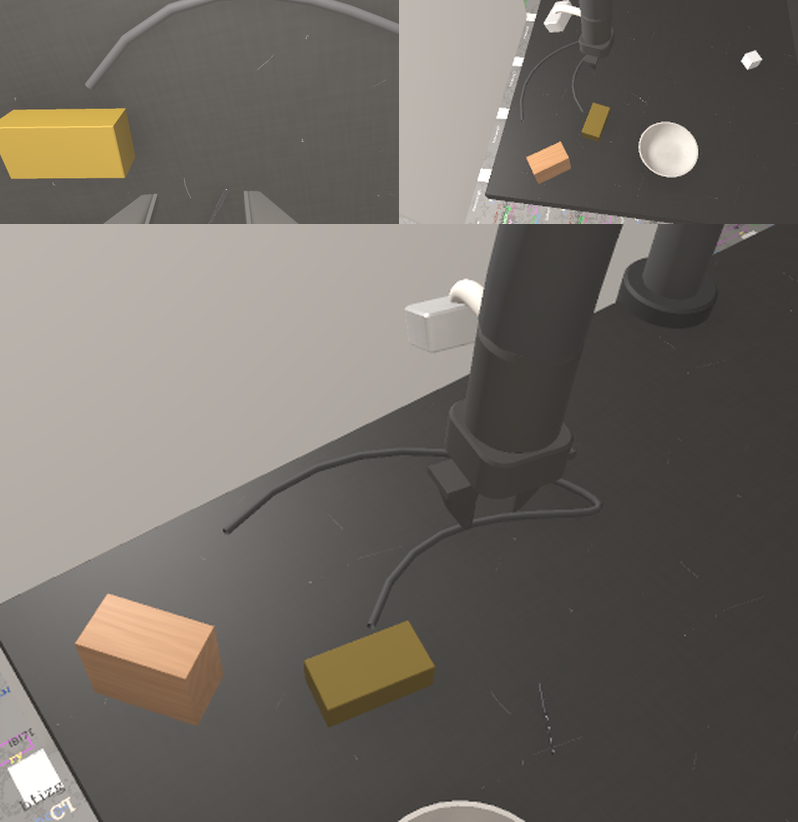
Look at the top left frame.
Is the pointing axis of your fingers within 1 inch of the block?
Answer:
No
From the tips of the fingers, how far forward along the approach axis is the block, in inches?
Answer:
2.7
